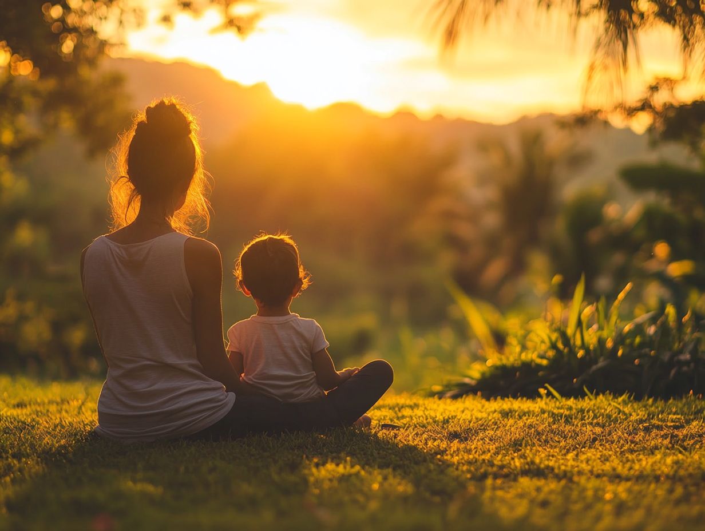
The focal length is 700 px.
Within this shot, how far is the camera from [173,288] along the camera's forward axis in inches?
138

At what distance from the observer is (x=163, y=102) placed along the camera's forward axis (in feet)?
12.1

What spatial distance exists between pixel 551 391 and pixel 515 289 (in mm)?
27665

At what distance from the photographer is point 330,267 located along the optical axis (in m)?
52.6

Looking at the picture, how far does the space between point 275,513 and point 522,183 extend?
31.0 metres

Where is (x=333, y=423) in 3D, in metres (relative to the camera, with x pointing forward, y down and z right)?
(4.04, 0.92, -0.11)

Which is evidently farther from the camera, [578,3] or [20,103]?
[20,103]

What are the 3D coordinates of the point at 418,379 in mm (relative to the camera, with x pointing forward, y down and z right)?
(13406, 2195, 1271)

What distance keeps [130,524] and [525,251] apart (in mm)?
31626

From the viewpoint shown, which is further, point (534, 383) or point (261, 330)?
point (534, 383)

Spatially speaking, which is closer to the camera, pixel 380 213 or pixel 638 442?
pixel 638 442

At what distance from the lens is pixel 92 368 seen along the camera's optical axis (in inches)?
483

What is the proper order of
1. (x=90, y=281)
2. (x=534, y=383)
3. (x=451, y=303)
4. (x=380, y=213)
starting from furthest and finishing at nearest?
(x=380, y=213), (x=451, y=303), (x=534, y=383), (x=90, y=281)

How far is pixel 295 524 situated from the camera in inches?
94.8

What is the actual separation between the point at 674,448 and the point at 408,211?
2120 inches

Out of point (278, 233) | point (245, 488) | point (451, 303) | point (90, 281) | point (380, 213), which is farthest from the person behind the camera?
point (380, 213)

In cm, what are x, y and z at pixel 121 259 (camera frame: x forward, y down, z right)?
(354, -3, -117)

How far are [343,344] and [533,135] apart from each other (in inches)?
618

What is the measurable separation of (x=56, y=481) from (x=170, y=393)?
72 cm

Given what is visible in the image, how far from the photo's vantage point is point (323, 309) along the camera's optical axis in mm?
48906

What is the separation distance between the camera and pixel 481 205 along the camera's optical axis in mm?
39031

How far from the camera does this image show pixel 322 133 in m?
60.3

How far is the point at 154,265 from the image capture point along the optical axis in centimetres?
350
